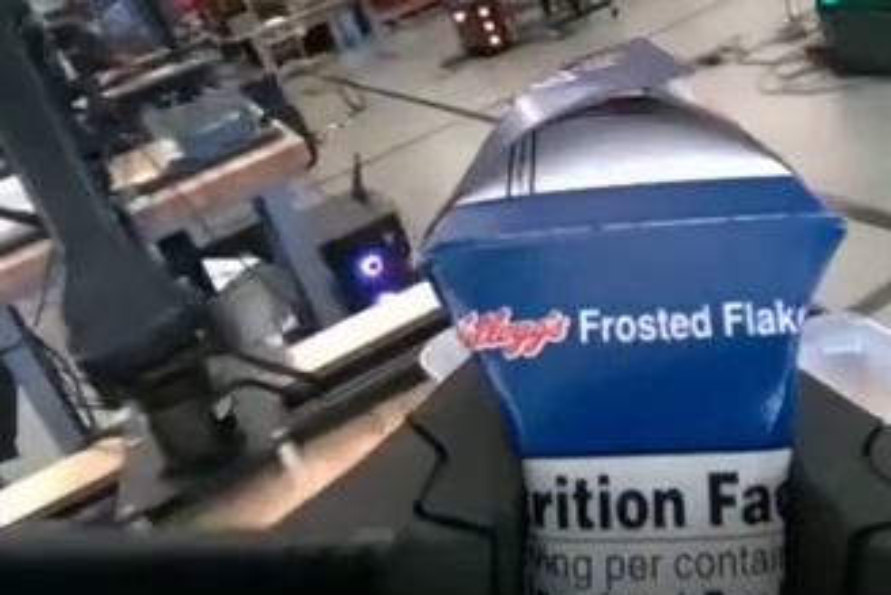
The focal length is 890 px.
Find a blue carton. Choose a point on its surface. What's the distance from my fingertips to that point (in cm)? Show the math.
Where the fingertips would meet: at (624, 351), depth ≈ 10.9 cm
Blue carton: at (631, 243), depth ≈ 7.3 cm
Ahead = object depth − fingertip depth = 7.3 − 10.9 = -3.6 cm
Right of the fingertips ≈ -0.3 cm
Down from the fingertips ≈ -1.5 cm
Distance = √(ahead² + right² + down²) = √((-3.6)² + (-0.3)² + (-1.5)²) = 3.9 cm
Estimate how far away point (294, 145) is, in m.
1.854
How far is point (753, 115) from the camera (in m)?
3.652
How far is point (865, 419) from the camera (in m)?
0.075
